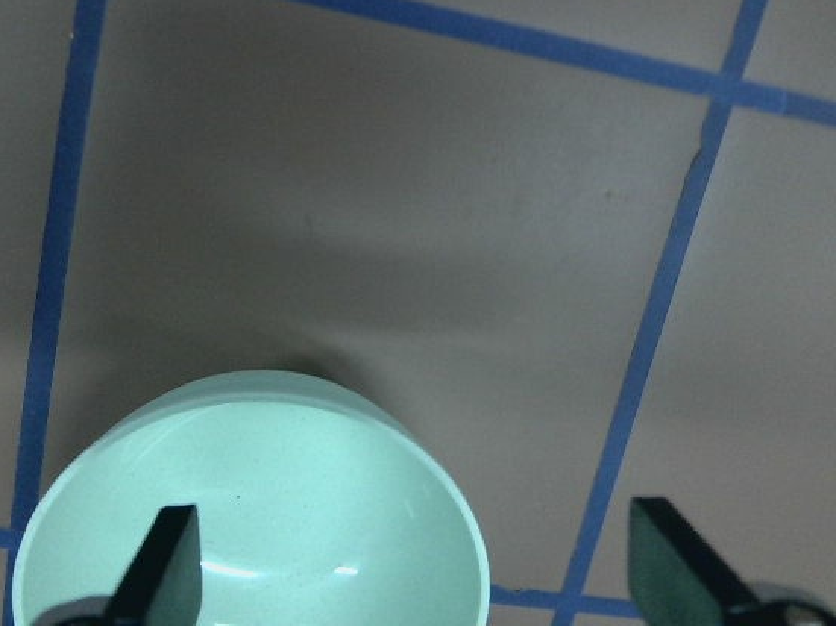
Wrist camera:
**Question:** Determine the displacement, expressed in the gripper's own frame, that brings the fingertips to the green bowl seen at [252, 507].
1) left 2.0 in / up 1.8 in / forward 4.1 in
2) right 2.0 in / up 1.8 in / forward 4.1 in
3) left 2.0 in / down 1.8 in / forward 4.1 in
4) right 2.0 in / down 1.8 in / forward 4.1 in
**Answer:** 3

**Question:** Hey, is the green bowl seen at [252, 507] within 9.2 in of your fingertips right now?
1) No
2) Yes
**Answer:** 2

